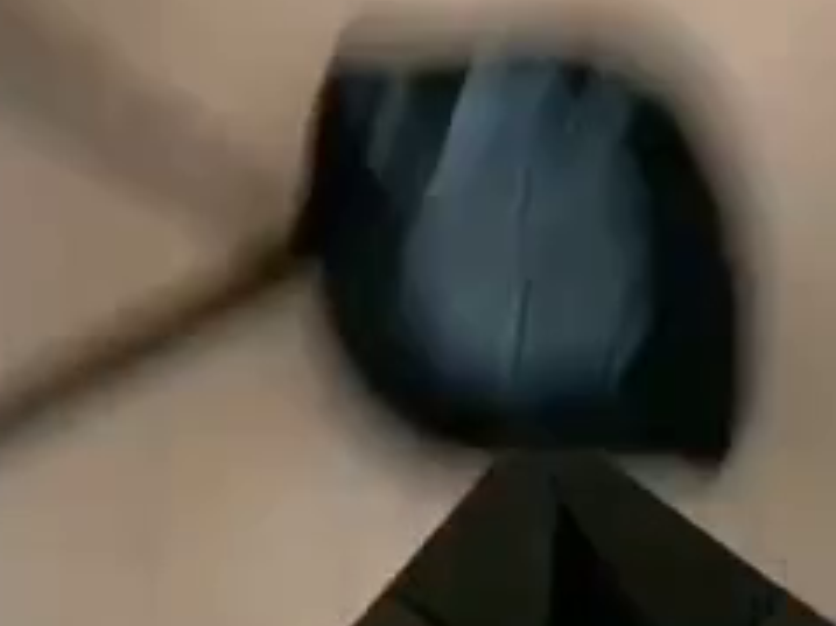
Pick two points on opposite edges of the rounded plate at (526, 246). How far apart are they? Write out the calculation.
Actual size ≈ 8.4 cm
Edge pixels: (316, 257), (729, 257)
Size in pixels = 729 - 316 = 413 px
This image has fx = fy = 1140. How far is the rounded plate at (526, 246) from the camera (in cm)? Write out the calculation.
Distance from the camera = focal length · actual size / size in pixels = 1140 · 8.4 / 413 = 23.2 cm
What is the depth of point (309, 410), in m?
0.253
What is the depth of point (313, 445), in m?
0.251
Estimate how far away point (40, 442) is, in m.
0.262
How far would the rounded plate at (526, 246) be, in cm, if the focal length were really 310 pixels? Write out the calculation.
Distance from the camera = focal length · actual size / size in pixels = 310 · 8.4 / 413 = 6.3 cm
